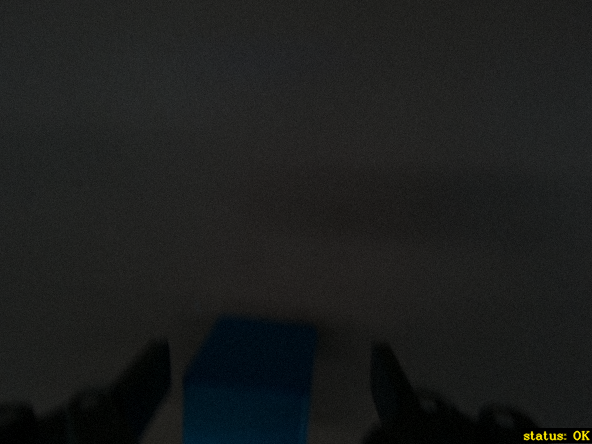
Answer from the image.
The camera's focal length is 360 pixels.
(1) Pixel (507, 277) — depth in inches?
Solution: 6.3 in
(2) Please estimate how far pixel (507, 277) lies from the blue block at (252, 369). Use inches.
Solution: 4.7 in
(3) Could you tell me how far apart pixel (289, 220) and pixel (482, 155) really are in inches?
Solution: 3.4 in
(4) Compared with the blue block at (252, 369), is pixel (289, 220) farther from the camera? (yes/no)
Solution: Yes
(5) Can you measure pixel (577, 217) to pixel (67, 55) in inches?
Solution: 9.1 in
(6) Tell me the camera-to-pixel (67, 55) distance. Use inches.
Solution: 6.0 in
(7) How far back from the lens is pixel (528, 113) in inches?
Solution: 5.7 in
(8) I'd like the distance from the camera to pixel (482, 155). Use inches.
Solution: 5.9 in
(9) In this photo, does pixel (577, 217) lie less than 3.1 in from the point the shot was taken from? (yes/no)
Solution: No
